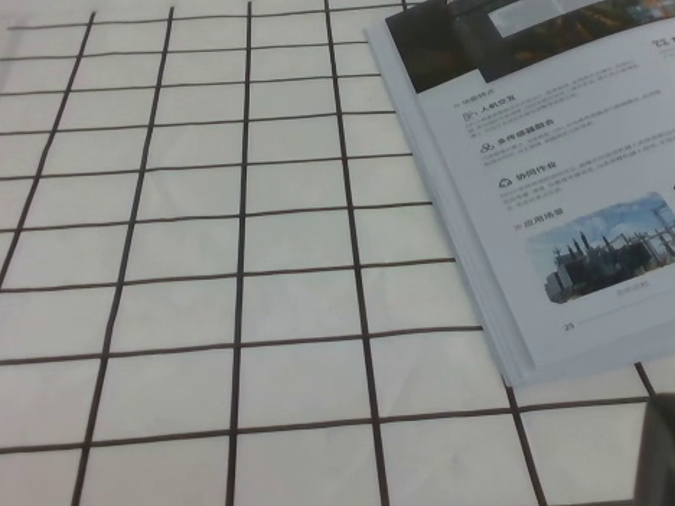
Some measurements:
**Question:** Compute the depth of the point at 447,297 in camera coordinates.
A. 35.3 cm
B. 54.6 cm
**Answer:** A

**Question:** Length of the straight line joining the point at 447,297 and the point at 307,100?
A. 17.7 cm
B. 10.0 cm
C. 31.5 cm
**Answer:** A

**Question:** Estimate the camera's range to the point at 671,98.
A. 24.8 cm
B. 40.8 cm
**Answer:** B

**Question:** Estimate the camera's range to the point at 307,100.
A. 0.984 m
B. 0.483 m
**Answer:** B

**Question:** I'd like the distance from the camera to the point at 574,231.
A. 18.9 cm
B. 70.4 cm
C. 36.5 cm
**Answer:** C

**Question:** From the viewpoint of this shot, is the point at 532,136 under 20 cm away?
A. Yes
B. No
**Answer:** B

